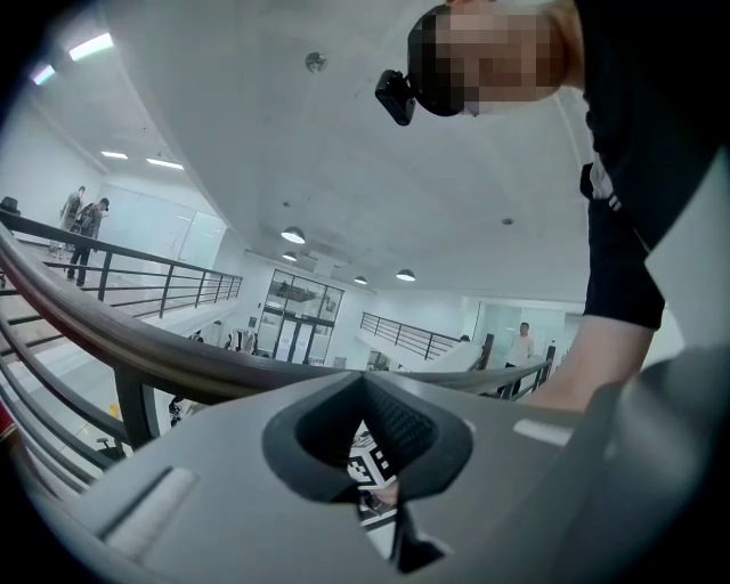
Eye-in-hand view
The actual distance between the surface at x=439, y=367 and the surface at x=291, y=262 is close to 6.3 m.
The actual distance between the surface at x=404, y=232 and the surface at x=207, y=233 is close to 4.8 m.
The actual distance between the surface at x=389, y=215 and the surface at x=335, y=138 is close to 2.0 m.
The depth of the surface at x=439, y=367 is 2.5 m.
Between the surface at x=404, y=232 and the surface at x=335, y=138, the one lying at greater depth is the surface at x=404, y=232.
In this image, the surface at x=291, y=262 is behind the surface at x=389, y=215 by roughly 3.0 m.
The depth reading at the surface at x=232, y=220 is 3.1 m.
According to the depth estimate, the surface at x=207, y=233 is 3.2 m from the camera.
